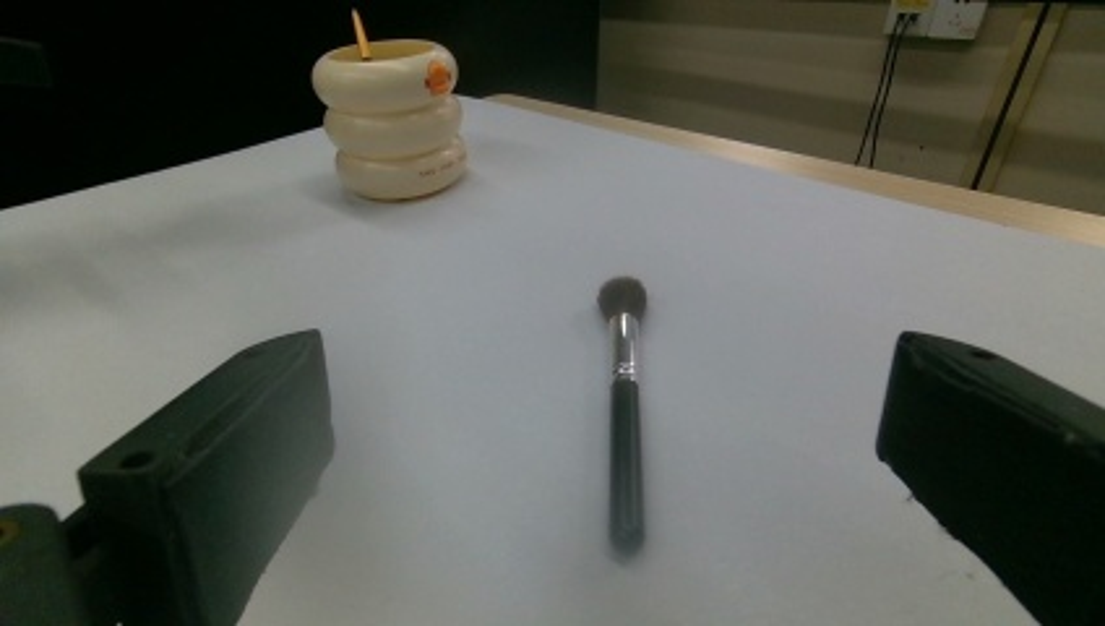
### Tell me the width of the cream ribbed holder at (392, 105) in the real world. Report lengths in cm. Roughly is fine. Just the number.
9

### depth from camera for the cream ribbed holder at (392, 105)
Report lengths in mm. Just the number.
381

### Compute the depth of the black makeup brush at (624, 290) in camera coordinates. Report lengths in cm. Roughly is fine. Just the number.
28

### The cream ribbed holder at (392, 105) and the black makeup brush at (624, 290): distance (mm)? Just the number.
217

